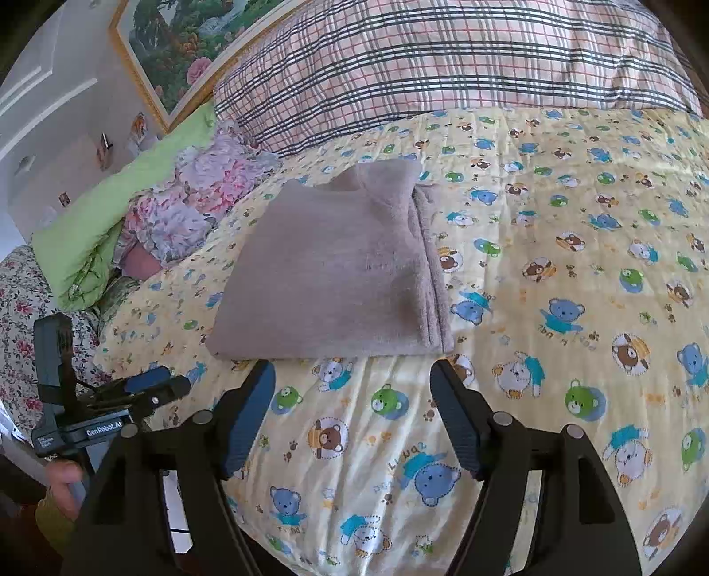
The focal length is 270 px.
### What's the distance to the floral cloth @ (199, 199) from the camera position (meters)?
The estimated depth of the floral cloth @ (199, 199) from the camera is 0.585 m.

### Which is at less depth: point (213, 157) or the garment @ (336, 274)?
Of point (213, 157) and the garment @ (336, 274), nearest the camera position is the garment @ (336, 274).

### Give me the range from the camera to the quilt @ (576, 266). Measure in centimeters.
The distance from the camera to the quilt @ (576, 266) is 16.8 cm.

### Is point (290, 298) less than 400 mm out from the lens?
yep

